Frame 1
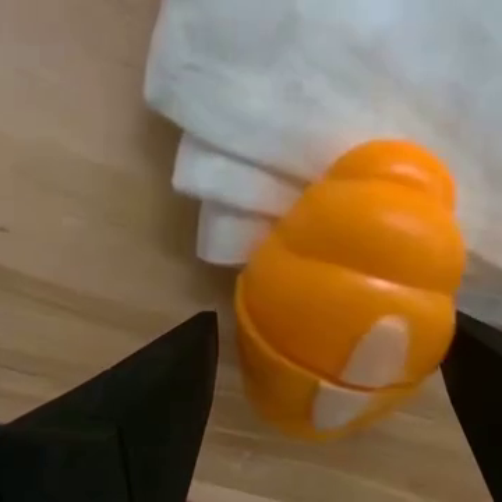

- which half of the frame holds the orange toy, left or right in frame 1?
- Right
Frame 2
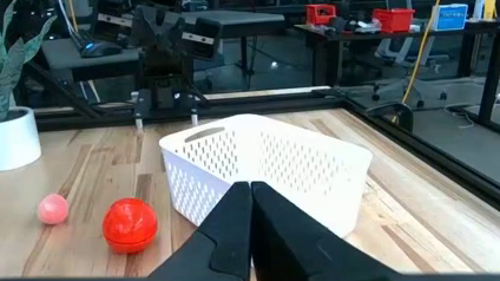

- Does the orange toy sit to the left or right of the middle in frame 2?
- Left
